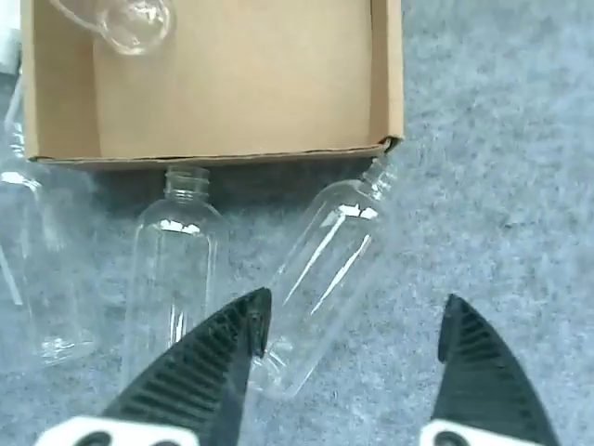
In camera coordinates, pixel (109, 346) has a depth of 21.3 cm.
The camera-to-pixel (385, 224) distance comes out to 20.0 cm.
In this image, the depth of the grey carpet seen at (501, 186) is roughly 19.5 cm.
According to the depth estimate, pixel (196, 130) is 20.7 cm from the camera.
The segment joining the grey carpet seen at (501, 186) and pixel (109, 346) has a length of 20.7 cm.
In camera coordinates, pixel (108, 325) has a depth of 21.3 cm.
